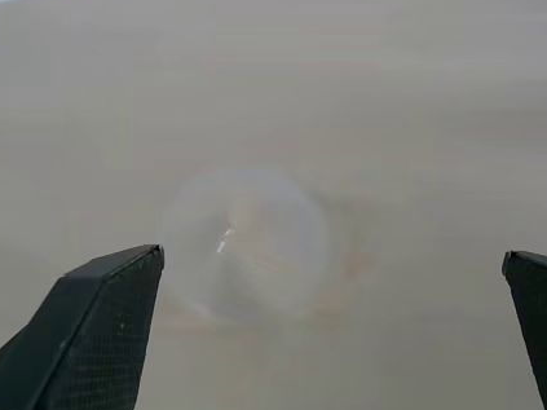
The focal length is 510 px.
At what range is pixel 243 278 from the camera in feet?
0.673

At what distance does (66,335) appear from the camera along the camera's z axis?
64 millimetres

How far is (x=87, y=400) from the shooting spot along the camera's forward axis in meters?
0.066

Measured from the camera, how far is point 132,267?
86 mm

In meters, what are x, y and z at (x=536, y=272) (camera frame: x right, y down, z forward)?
(0.047, 0.012, 0.088)

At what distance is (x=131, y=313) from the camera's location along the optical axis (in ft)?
0.278

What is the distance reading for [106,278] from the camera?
0.075m

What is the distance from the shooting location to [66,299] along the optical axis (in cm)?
7.0

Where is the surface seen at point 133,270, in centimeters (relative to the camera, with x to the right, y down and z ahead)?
(-2.3, 1.1, 8.5)

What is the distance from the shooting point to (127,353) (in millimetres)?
82

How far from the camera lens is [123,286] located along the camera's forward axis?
0.080m
